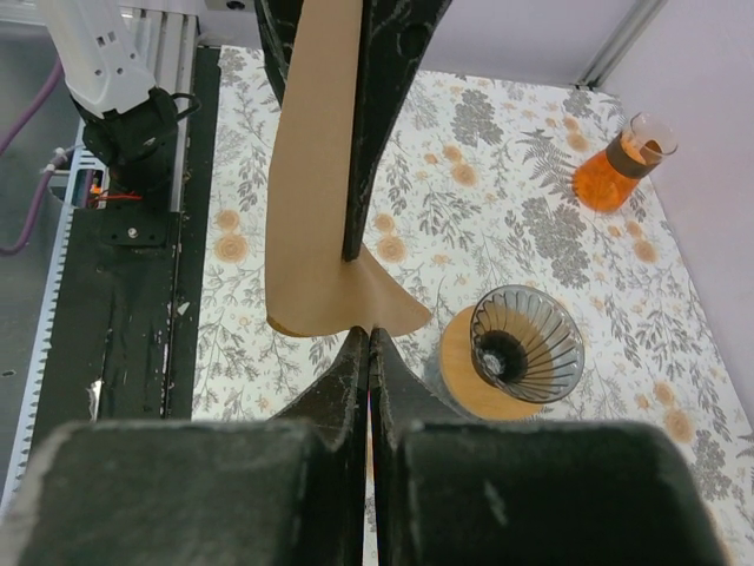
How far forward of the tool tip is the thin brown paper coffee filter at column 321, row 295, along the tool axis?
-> 0.5 centimetres
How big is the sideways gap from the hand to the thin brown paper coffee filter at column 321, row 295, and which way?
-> Left: 1.4 centimetres
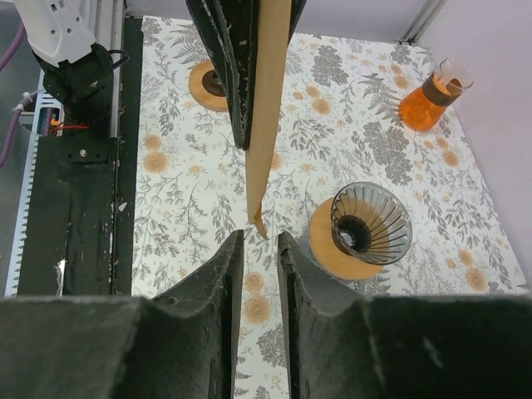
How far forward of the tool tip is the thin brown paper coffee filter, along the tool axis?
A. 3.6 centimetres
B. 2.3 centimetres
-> A. 3.6 centimetres
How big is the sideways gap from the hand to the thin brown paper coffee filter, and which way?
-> Right: 0.6 centimetres
